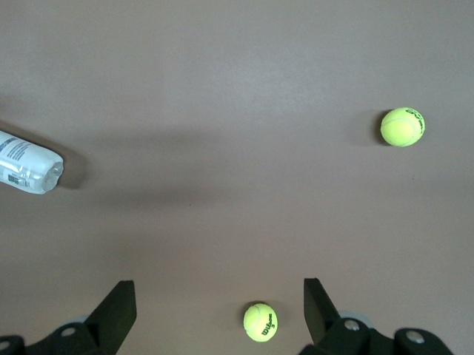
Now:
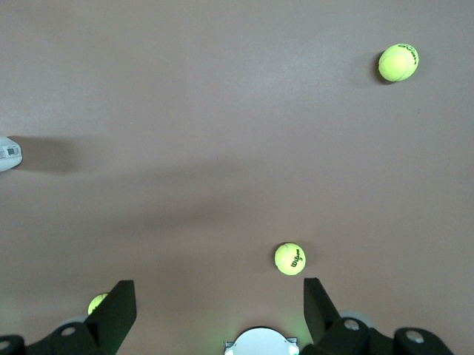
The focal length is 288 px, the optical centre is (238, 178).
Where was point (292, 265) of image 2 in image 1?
[262, 333]
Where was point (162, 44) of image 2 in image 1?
[136, 66]
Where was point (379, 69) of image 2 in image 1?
[381, 130]
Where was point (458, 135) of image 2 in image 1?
[448, 206]
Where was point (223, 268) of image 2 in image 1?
[184, 324]
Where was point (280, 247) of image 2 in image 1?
[251, 308]
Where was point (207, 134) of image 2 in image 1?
[181, 178]
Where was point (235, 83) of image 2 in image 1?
[219, 124]
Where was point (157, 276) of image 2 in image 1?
hidden
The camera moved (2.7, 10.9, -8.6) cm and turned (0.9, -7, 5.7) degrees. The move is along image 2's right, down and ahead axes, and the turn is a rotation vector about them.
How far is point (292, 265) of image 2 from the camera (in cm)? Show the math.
Match in image 1: (262, 333)
Lens distortion: small
Without the rotation = (262, 333) rotated by (-0.9, 7, -5.7) degrees = (314, 337)
Parallax in y = 337 - 265 = 72 px
Pixels from centre = 337 - 178 = 159 px
Depth = (focal length * move down - pixels from centre * move ahead) / parallax = (288 * 10.9 - 159 * (-8.6)) / 72 = (3139.2 - (-1367.4)) / 72 = 4506.6 / 72 = 62.6 cm
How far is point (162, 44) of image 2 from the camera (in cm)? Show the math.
Match in image 1: (136, 66)
Lens distortion: small
Without the rotation = (136, 66) rotated by (-0.9, 7, -5.7) degrees = (165, 84)
Parallax in y = 84 - 44 = 40 px
Pixels from centre = 84 - 178 = -94 px
Depth = (focal length * move down - pixels from centre * move ahead) / parallax = (288 * 10.9 - (-94) * (-8.6)) / 40 = (3139.2 - 808.4) / 40 = 2330.8 / 40 = 58.3 cm
